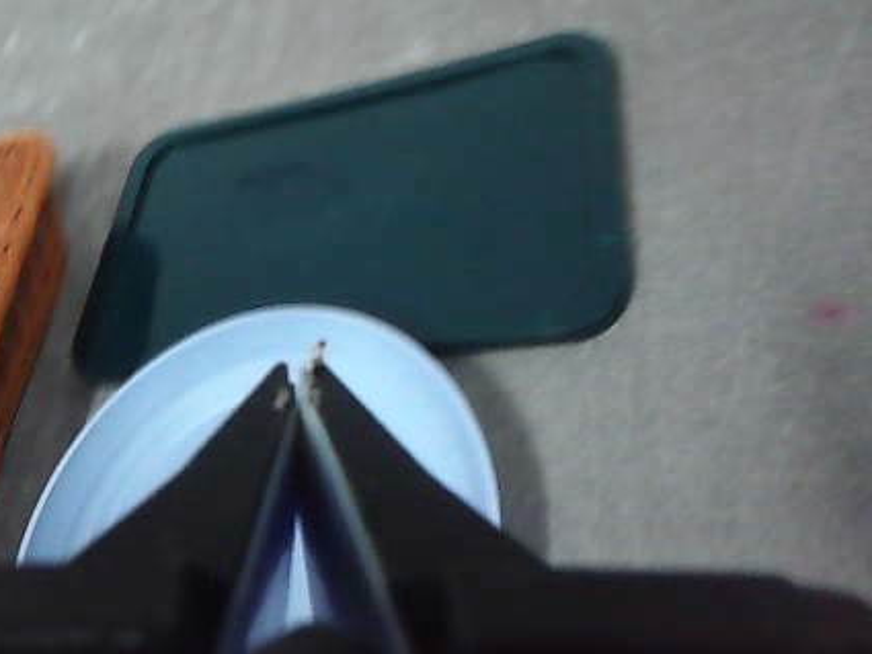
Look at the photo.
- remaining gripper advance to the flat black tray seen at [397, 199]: 11.3 in
